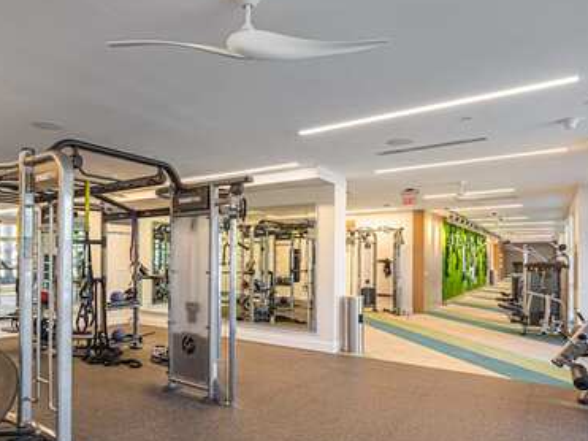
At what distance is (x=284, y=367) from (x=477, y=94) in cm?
369

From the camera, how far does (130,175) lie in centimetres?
670

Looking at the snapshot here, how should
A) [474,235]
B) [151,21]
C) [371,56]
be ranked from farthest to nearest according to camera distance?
1. [474,235]
2. [371,56]
3. [151,21]

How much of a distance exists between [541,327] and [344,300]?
4.55 m

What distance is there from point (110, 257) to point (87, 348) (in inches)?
136

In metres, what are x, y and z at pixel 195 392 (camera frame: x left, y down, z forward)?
(1.02, 1.78, 4.20)

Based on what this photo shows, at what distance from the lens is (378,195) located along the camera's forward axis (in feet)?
29.4

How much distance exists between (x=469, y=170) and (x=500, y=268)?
23.9 metres

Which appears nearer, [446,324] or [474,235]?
[446,324]

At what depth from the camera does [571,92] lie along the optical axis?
373cm

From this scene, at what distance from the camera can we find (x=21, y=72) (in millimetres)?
3017

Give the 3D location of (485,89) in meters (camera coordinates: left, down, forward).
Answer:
(-1.47, -1.00, 3.61)

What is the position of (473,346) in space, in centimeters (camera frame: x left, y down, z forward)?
(-287, 208, 712)

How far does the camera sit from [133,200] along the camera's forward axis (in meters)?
8.06

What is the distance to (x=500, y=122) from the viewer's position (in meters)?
4.44

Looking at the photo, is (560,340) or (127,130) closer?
(127,130)

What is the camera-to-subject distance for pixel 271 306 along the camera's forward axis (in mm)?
8103

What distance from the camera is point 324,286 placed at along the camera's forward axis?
6.70 m

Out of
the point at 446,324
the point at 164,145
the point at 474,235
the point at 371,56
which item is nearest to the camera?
the point at 371,56

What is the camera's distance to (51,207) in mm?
2997

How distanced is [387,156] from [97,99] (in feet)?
11.7

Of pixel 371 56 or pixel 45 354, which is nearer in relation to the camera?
pixel 371 56

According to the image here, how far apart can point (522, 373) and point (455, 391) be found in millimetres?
1442
